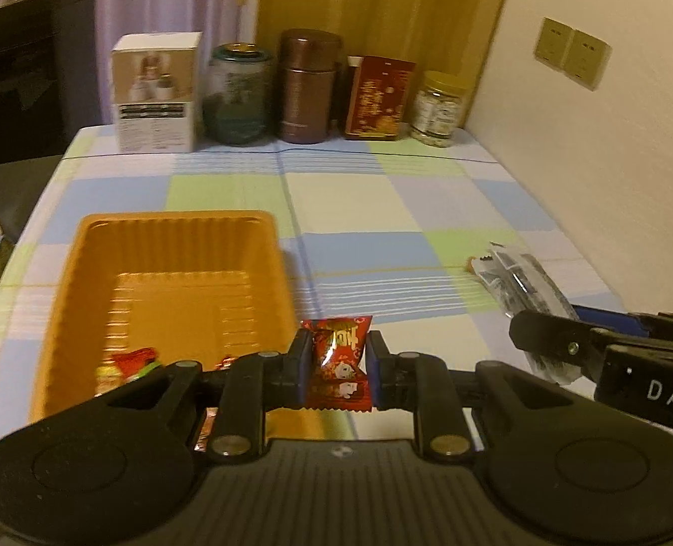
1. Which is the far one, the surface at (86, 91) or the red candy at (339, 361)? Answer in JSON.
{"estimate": "surface at (86, 91)"}
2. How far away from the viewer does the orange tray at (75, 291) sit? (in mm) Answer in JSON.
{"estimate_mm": 280}
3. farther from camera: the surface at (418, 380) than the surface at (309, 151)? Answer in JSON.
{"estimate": false}
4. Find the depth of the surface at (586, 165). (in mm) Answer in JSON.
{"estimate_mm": 514}
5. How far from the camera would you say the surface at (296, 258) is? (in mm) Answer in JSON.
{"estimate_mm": 444}
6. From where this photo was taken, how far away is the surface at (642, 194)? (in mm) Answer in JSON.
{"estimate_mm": 415}
